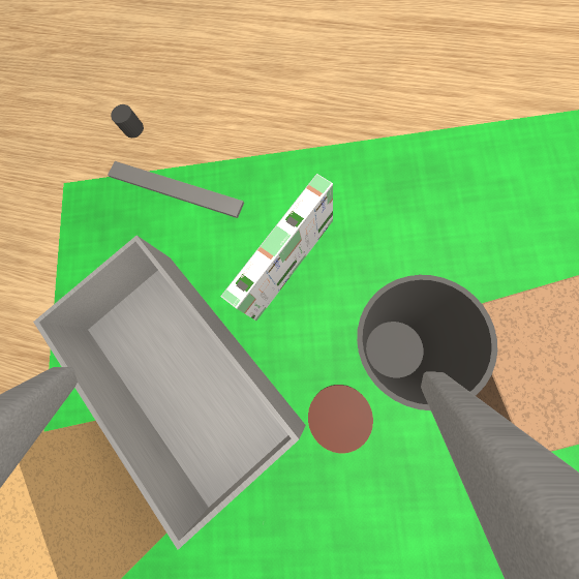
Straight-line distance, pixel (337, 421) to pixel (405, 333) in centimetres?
8.9
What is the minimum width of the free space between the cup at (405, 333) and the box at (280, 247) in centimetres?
7.4
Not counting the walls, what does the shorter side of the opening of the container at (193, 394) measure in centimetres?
9.5
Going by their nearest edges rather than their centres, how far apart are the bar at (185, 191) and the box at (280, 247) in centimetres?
6.1
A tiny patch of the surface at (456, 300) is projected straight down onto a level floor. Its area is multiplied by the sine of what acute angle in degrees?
6
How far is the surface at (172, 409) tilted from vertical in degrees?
90
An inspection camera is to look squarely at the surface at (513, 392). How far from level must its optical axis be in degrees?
90
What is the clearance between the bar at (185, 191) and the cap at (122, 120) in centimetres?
3.2
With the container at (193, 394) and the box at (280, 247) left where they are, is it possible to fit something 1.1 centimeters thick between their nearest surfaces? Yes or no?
Yes
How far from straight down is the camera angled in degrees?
14
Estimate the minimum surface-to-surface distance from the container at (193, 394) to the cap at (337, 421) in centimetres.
0.3
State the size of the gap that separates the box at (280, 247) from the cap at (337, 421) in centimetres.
8.0
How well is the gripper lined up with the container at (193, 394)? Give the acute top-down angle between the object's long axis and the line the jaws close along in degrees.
48
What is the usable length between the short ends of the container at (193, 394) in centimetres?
18.7
